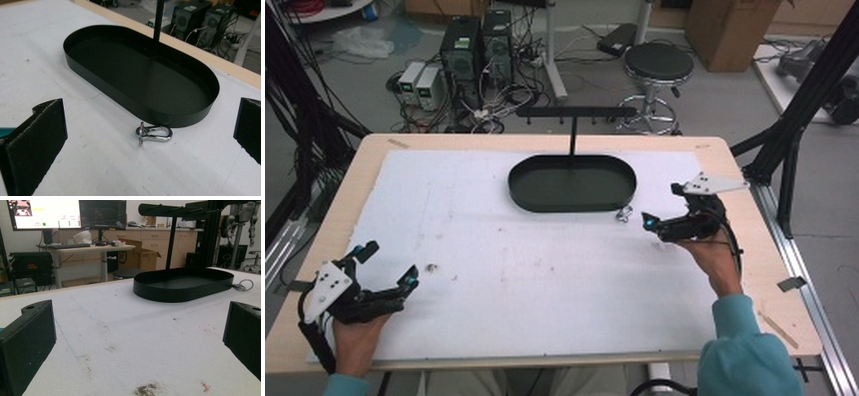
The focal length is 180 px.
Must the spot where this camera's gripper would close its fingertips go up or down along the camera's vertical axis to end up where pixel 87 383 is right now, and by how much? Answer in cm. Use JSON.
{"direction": "down", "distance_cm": 7.6}

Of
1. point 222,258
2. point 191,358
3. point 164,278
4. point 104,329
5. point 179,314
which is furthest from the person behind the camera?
point 222,258

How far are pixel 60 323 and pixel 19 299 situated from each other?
7.03 inches

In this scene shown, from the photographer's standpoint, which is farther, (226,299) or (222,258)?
(222,258)

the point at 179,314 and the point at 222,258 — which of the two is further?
the point at 222,258

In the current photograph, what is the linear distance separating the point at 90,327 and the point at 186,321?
166 mm

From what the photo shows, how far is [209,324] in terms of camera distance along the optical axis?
0.310 m

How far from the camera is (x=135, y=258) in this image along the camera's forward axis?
2.006 meters

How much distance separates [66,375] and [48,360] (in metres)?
0.035

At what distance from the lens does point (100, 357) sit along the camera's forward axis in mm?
208

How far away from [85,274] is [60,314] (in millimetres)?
1769

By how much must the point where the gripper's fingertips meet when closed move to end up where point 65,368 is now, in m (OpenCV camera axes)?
(-0.074, 0.069, 0.074)

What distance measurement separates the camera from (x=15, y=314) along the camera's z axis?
31.5 cm

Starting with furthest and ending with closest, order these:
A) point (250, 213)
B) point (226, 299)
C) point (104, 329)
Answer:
point (250, 213), point (226, 299), point (104, 329)

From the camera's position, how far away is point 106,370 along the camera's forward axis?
189 millimetres

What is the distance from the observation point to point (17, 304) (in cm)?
36.2

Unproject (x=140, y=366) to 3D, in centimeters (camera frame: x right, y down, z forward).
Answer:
(1.1, 7.6, 19.6)

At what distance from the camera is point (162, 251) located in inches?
100.25

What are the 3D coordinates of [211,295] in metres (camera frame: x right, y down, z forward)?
(0.201, -0.007, 0.451)

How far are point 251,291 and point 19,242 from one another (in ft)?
8.311

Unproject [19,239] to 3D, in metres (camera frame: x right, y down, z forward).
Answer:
(-1.414, -0.746, 2.179)

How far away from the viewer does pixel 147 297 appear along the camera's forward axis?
0.399 metres

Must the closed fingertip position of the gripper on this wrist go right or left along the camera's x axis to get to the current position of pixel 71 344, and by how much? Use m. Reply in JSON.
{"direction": "left", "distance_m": 0.083}

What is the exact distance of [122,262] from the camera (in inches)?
83.09

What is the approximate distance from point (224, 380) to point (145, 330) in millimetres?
123

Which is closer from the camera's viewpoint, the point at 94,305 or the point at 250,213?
the point at 94,305

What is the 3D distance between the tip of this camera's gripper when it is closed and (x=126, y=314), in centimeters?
22.2
